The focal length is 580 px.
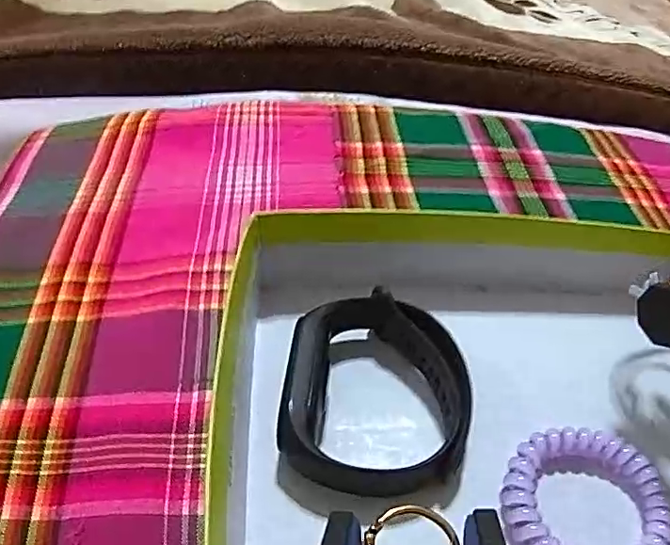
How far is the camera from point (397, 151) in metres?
0.28

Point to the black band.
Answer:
(374, 391)

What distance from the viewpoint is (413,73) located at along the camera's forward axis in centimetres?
43.2

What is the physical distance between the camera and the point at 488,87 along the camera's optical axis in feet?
1.43

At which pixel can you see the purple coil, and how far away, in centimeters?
[586,517], 14.3 centimeters

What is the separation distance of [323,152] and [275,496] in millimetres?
177

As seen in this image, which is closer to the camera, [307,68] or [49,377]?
[49,377]

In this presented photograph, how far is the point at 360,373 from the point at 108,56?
37.2 cm

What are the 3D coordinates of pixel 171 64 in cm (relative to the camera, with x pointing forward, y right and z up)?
(42.2, -12.9, 16.5)

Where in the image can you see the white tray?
(231, 391)

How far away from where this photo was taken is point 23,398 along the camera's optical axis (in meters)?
0.17

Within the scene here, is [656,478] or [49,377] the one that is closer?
[656,478]

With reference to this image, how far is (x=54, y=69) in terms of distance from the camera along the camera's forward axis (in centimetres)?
41.8

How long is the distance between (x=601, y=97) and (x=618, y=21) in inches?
22.98

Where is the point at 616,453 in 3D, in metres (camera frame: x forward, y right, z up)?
(0.153, 0.084, -0.052)

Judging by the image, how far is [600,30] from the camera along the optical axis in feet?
2.48

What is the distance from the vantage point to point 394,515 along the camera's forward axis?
5.24 inches

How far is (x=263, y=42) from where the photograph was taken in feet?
1.39

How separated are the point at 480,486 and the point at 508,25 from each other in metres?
0.68

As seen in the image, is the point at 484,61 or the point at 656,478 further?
the point at 484,61
